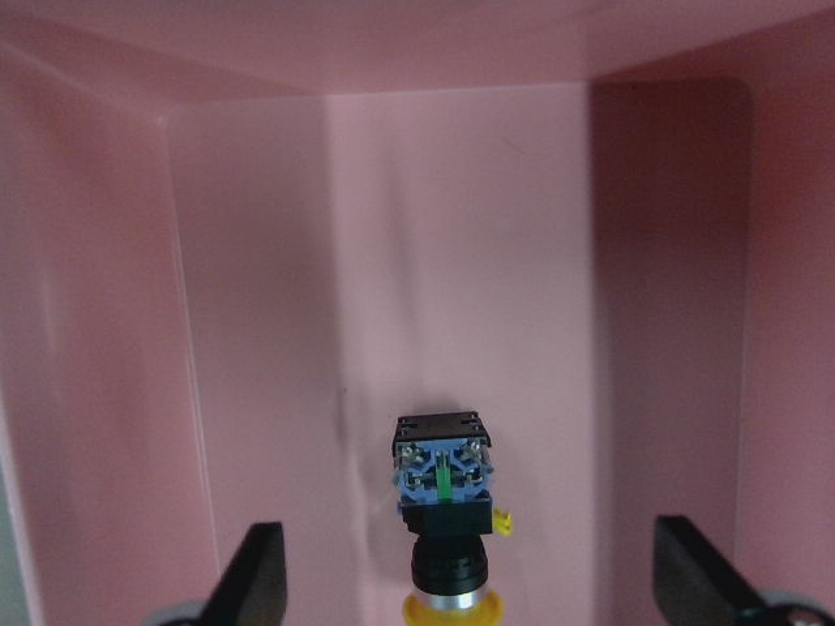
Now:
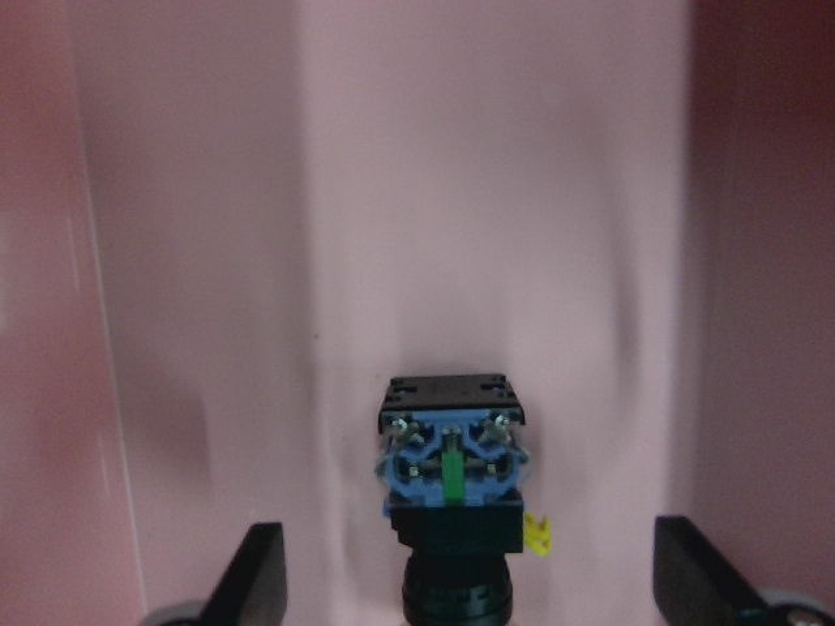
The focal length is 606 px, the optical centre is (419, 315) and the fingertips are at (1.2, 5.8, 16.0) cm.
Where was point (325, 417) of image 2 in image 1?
[352, 445]
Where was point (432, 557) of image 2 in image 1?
[431, 539]
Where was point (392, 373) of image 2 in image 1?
[399, 414]
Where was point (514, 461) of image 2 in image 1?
[484, 471]
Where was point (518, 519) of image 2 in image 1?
[489, 511]
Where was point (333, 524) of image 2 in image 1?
[358, 519]
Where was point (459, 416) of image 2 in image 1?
[447, 443]
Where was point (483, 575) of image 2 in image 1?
[466, 550]
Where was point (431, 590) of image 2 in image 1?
[431, 562]
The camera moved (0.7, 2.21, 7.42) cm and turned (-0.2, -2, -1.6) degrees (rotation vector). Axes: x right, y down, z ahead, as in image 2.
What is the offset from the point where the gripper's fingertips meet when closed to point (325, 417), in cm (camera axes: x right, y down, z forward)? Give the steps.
Match in image 1: (352, 445)
Lens distortion: small
Without the rotation = (352, 445) rotated by (0.2, 2, 1.6) degrees = (370, 441)
Parallax in x = 370 − 325 = 45 px
Pixels from centre = 370 − 419 = -49 px
Depth = (focal length × move right − pixels from centre × move ahead) / parallax = (606 × 0.7 − (-49) × 7.42) / 45 = (424.2 − (-363.58)) / 45 = 787.78 / 45 = 17.5 cm
Right of the camera = (x − centre x) × depth / focal length = (325 − 419) × 17.5 / 606 = -2.7 cm
Down from the camera = (y − centre y) × depth / focal length = (417 − 315) × 17.5 / 606 = 2.9 cm
Offset = (right, down, depth) − fingertips = (-2.7, 2.9, 17.5) − (1.2, 5.8, 16.0) = (-3.9, -2.9, 1.5) cm
Between the fingers? no
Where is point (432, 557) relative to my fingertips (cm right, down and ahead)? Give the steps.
Match in image 1: (431, 539)
Lens distortion: small
Without the rotation = (431, 539) rotated by (0.2, 2, 1.6) degrees = (446, 537)
Parallax in y = 537 − 557 = -20 px
Pixels from centre = 537 − 315 = 222 px
Depth = (focal length × move down − pixels from centre × move ahead) / parallax = (606 × 2.21 − 222 × 7.42) / (-20) = (1339.26 − 1647.24) / (-20) = -307.98 / (-20) = 15.4 cm
Right of the camera = (x − centre x) × depth / focal length = (432 − 419) × 15.4 / 606 = 0.3 cm
Down from the camera = (y − centre y) × depth / focal length = (557 − 315) × 15.4 / 606 = 6.1 cm
Offset = (right, down, depth) − fingertips = (0.3, 6.1, 15.4) − (1.2, 5.8, 16.0) = (-0.9, 0.3, -0.6) cm
Between the fingers? yes
